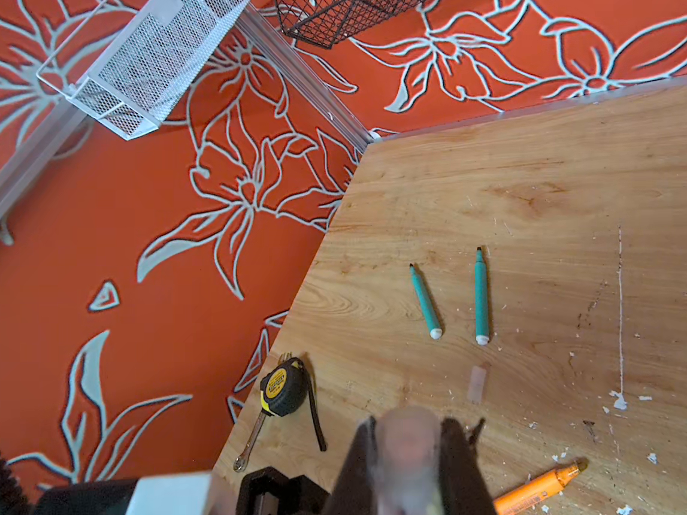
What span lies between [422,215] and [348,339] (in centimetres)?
21.5

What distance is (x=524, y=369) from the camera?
415 millimetres

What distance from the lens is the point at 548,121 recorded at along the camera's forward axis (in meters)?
0.537

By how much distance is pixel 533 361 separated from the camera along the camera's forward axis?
0.412 m

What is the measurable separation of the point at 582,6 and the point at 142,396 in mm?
808

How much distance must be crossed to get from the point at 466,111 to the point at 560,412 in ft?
1.626

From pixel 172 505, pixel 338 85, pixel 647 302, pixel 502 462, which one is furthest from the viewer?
pixel 338 85

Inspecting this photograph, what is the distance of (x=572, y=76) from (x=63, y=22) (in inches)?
28.29

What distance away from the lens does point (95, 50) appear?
61.8 cm

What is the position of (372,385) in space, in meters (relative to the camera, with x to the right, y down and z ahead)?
(0.043, 0.157, 0.558)

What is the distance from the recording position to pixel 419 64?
646 millimetres

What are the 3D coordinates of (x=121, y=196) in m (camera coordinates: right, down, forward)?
(-0.323, -0.090, 0.658)

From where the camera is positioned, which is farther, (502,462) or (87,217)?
(87,217)

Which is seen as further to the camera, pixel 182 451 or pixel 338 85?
pixel 338 85

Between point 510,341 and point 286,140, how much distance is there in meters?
0.568

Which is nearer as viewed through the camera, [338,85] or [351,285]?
[351,285]

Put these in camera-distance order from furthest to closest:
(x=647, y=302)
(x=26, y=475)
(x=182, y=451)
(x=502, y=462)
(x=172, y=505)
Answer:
(x=182, y=451) → (x=26, y=475) → (x=502, y=462) → (x=647, y=302) → (x=172, y=505)

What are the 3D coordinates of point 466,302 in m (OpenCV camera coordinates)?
(0.160, 0.053, 0.506)

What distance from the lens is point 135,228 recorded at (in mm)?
672

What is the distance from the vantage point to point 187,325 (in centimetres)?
72.8

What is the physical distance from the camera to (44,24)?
584mm

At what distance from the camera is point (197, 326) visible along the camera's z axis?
29.06 inches

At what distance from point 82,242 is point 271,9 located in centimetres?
45.7
